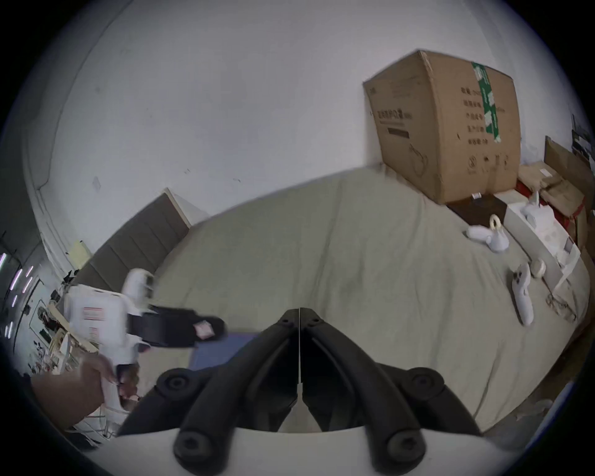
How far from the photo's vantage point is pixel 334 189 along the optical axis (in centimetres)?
81.1

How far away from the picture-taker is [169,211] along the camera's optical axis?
1104 mm

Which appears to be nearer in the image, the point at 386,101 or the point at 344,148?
the point at 386,101

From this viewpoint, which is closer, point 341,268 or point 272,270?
point 341,268

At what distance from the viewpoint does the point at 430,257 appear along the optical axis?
1.110 feet

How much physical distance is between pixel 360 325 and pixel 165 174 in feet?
4.963

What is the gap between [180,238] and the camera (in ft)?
3.787

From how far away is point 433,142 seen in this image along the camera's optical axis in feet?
1.267

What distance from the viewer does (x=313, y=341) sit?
0.251 ft

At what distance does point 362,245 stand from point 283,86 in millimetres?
928

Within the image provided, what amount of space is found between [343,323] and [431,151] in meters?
0.576

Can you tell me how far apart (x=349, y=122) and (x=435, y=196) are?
0.654 meters

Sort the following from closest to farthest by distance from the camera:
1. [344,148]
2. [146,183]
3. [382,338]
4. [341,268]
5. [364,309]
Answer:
1. [382,338]
2. [364,309]
3. [341,268]
4. [344,148]
5. [146,183]

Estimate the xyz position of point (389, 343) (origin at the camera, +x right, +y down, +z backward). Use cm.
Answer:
(15.9, 18.2, -24.2)

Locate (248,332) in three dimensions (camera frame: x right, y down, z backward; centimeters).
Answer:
(-11.2, 21.5, -35.6)

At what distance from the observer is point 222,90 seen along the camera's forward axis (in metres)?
0.729

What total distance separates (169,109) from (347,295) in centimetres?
144.0

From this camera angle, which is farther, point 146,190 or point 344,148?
point 146,190

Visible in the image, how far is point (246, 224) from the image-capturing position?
841 millimetres

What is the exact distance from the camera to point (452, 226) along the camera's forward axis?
0.374 m

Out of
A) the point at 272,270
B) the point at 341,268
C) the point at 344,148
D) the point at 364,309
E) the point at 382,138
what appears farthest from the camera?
the point at 344,148

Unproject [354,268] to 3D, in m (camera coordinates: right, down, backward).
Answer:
(0.137, 0.073, -0.404)

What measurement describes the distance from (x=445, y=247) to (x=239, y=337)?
0.544 metres
